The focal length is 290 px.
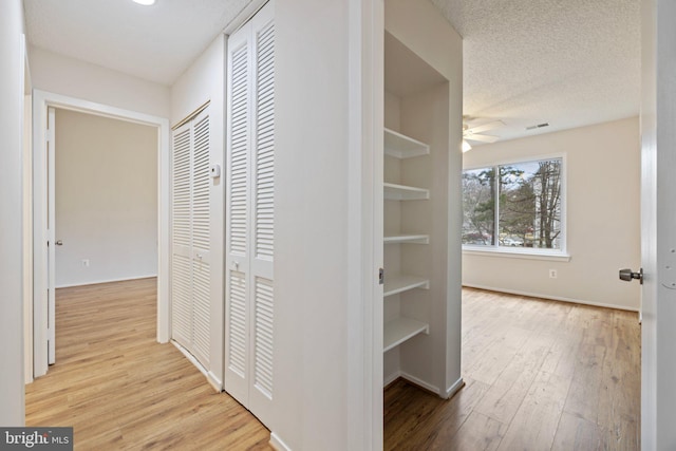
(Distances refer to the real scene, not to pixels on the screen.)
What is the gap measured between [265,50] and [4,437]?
203cm

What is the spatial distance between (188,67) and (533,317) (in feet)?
15.3

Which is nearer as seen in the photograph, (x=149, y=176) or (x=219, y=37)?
(x=219, y=37)

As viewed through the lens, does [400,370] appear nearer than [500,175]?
Yes

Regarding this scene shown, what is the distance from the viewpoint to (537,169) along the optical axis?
179 inches

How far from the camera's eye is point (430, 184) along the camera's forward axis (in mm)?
2053

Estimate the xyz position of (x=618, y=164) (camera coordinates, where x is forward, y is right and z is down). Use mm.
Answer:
(3840, 3768, -823)

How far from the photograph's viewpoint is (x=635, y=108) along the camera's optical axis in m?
3.46

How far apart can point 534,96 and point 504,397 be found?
3055 millimetres

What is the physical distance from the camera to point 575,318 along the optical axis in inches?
139

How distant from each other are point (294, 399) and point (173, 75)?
2.84 meters

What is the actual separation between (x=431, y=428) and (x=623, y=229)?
13.3ft

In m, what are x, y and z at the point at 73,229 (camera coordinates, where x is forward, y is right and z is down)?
(4.95, -4.58, 0.07)

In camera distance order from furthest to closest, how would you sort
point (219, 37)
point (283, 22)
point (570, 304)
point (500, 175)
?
point (500, 175)
point (570, 304)
point (219, 37)
point (283, 22)

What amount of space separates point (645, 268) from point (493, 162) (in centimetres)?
464

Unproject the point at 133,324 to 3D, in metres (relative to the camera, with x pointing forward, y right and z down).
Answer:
(3.21, -2.30, 1.11)

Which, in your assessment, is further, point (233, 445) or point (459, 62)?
point (459, 62)

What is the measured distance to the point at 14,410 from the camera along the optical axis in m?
1.18

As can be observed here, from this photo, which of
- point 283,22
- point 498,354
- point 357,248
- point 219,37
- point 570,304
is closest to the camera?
point 357,248

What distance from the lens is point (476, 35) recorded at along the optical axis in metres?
2.15

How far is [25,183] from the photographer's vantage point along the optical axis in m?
2.09

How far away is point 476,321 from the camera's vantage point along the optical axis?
3.44 metres

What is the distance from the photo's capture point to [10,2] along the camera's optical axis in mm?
1139
